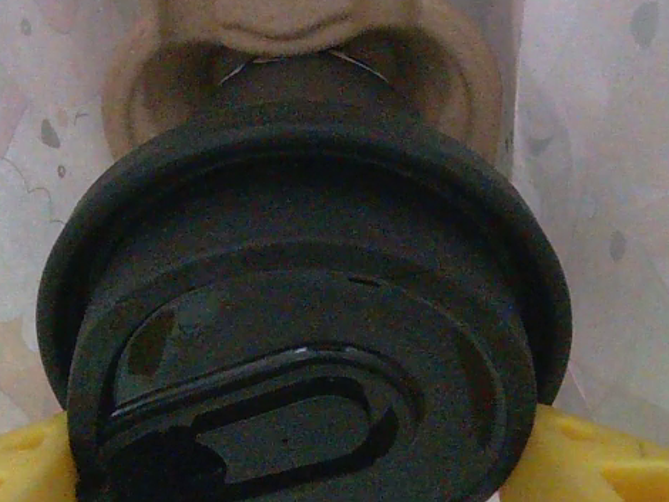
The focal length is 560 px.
> The surface at column 77, row 256 is how far from the camera? Use meters. Format: JSON
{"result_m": 0.08}
> The surface at column 218, row 159 is how far from the camera? Use meters. Format: JSON
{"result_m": 0.07}
> The surface at column 81, row 336 is how far from the camera? Use meters. Format: JSON
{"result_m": 0.07}
> The surface at column 224, row 147 is how far from the camera? Use meters. Format: JSON
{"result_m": 0.07}
> The surface at column 394, row 174 is how far from the camera? Use meters. Format: JSON
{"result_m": 0.08}
